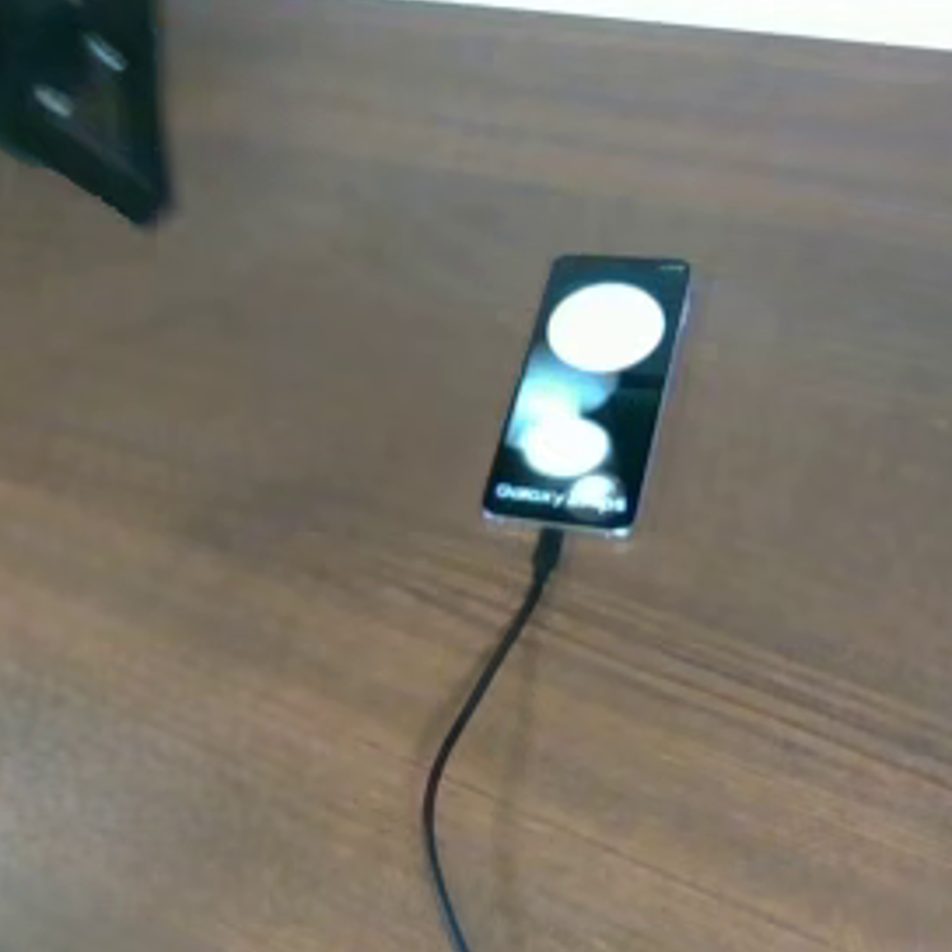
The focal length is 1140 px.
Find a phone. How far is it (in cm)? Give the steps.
Pixel: (579, 432)
Endpoints: (523, 372), (661, 409)
Size in the image = √((661 − 523)² + (409 − 372)²) = 143 px
Real size ≈ 7.0 cm
Distance from the camera = focal length × real size ÷ size in the image = 1140 × 7.0 ÷ 143 = 55.8 cm
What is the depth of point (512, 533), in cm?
52.5
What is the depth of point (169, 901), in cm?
47.6
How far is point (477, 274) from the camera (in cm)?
61.4
